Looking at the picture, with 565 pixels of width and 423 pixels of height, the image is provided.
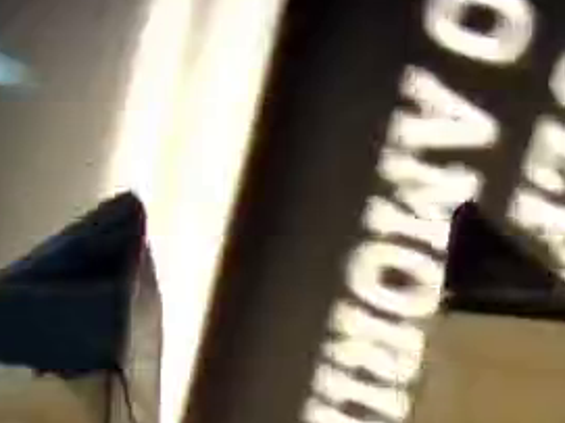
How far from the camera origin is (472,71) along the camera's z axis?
1.118ft

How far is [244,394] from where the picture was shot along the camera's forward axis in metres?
0.379

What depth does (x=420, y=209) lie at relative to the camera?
0.352 meters

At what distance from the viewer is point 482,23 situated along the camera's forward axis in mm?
338

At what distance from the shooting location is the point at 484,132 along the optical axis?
0.343 m

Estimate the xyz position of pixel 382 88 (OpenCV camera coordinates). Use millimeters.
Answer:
(32, -39, 349)

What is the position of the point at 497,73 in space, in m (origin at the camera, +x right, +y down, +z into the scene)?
(0.066, -0.042, 0.339)

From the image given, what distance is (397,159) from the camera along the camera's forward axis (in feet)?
1.153

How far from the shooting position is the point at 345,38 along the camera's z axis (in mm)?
349

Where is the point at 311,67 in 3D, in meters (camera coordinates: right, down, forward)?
(0.009, -0.046, 0.354)

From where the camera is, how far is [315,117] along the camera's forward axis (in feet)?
1.170

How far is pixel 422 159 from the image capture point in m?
0.349
